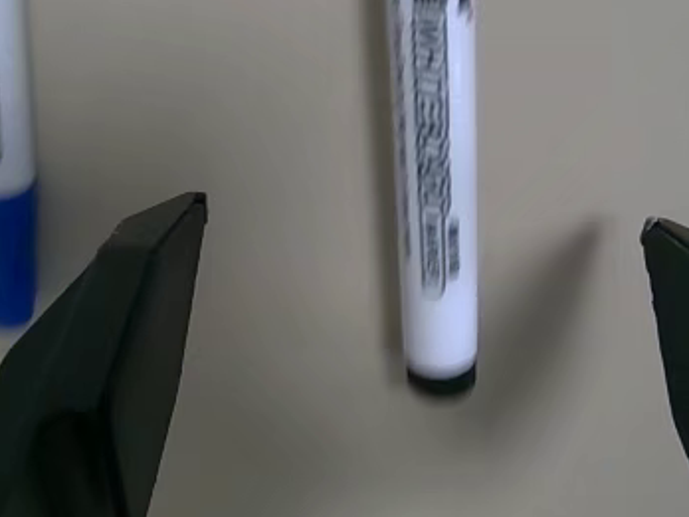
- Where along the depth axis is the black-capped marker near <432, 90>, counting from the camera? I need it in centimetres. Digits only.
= 12.7
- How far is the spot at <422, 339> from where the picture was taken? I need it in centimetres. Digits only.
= 15.3
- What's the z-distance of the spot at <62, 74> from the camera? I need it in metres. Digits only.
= 0.146
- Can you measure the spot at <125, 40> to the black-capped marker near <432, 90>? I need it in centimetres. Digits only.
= 5.8
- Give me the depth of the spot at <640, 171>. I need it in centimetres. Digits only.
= 14.1
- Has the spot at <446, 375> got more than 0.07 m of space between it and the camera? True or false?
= true
